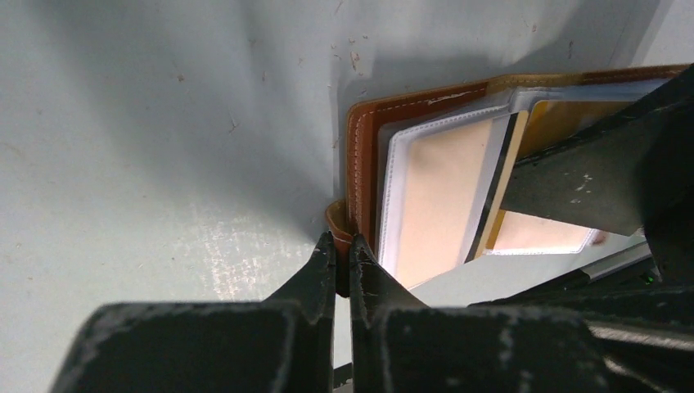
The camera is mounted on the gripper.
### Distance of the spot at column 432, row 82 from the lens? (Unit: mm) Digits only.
127

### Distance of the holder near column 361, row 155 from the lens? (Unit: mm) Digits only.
125

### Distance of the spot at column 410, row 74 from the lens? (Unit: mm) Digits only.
122

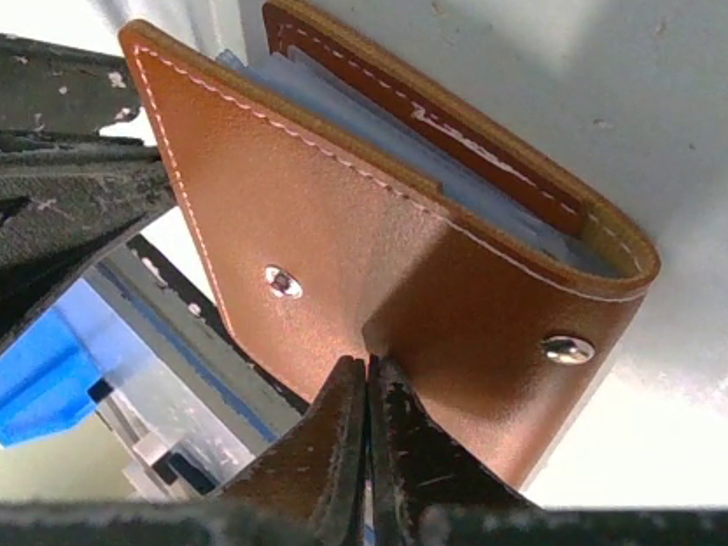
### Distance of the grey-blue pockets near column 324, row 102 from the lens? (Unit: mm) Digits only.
112

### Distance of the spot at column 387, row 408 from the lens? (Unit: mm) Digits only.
111

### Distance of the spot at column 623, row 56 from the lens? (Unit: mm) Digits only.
79

